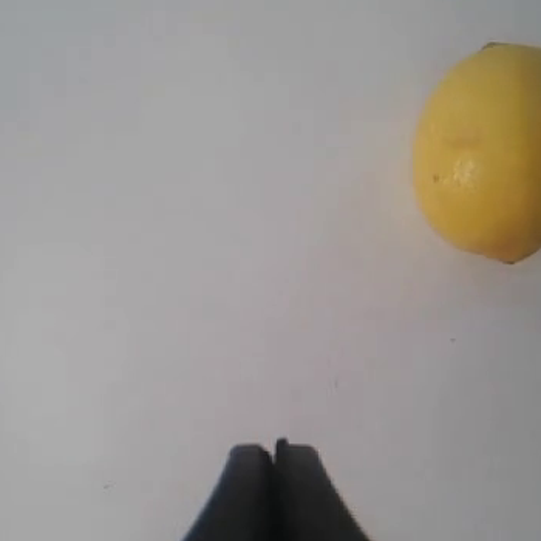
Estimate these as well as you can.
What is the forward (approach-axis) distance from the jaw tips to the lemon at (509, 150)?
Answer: about 11.5 cm
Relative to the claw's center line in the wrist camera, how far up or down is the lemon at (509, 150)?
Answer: up: 3.5 cm
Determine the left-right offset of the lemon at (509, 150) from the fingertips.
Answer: right: 6.8 cm
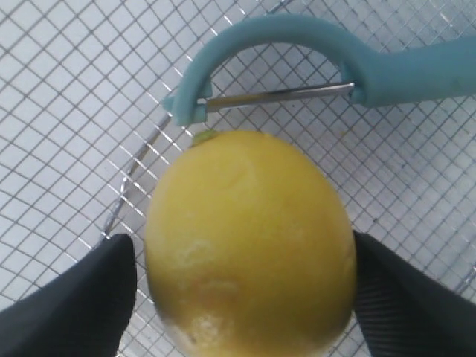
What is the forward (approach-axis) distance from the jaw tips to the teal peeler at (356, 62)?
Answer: about 2.3 cm
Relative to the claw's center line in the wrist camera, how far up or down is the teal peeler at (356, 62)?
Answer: up: 6.0 cm
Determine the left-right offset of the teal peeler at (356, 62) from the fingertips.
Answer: right: 3.7 cm
